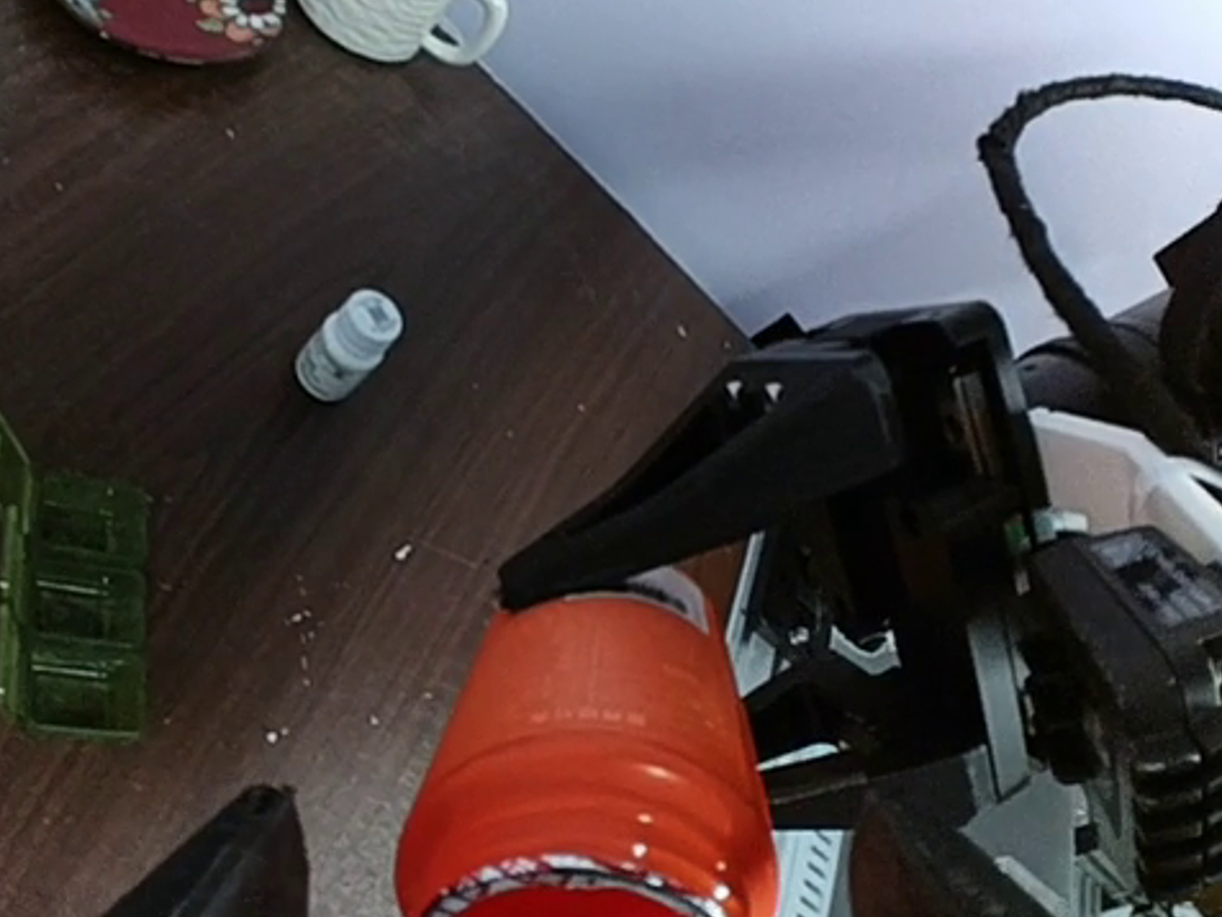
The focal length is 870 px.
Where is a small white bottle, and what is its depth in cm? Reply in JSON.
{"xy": [358, 335], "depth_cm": 34.4}
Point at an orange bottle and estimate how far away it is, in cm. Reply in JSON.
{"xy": [586, 841], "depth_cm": 8.7}
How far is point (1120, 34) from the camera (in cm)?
49.5
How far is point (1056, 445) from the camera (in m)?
0.141
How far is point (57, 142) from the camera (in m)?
0.338
